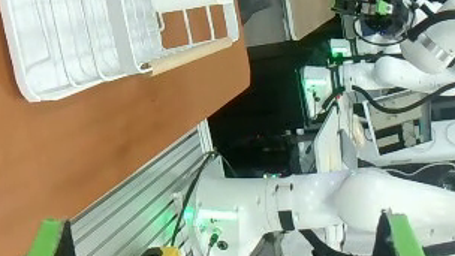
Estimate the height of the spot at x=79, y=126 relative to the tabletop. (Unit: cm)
It's 0.0 centimeters up.
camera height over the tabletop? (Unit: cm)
It's 35.7 centimeters up.
